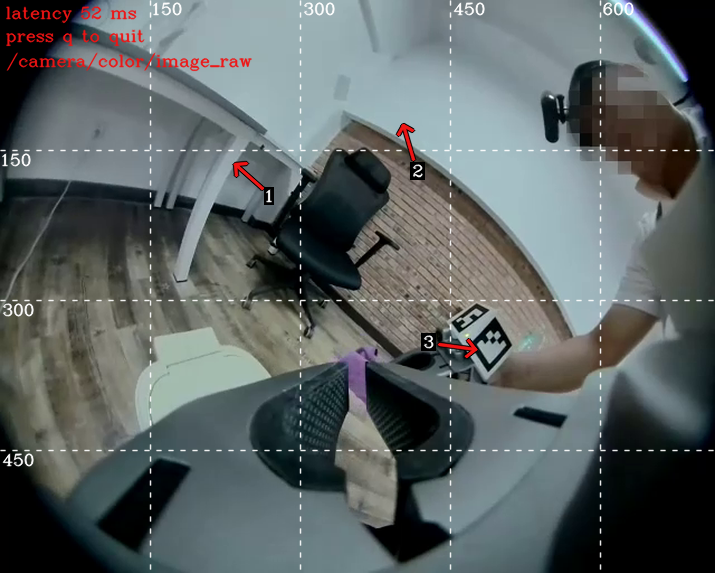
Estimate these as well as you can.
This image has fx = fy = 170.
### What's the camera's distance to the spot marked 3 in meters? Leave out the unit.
0.172

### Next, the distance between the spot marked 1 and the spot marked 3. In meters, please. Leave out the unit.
1.681

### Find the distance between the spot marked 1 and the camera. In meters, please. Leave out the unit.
0.993

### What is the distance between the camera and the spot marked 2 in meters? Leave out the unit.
1.067

